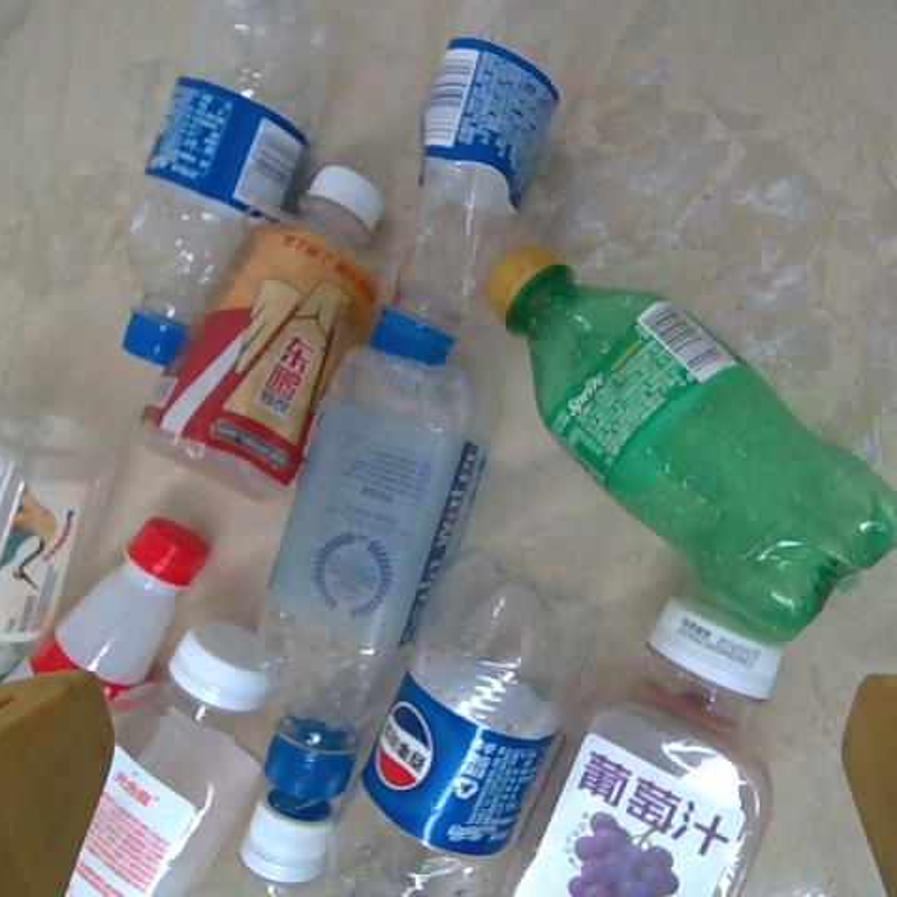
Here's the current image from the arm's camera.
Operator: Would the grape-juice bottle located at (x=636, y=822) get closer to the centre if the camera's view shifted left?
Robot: No
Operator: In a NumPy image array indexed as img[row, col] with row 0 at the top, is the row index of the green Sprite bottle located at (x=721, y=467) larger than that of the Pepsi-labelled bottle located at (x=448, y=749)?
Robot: No
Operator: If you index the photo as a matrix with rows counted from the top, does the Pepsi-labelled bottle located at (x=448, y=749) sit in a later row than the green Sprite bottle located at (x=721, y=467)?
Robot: Yes
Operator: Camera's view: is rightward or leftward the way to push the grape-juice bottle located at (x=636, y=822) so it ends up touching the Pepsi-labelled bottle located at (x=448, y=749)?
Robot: Leftward
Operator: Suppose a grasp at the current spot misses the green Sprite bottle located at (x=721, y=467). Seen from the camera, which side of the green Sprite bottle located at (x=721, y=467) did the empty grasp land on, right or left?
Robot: Left
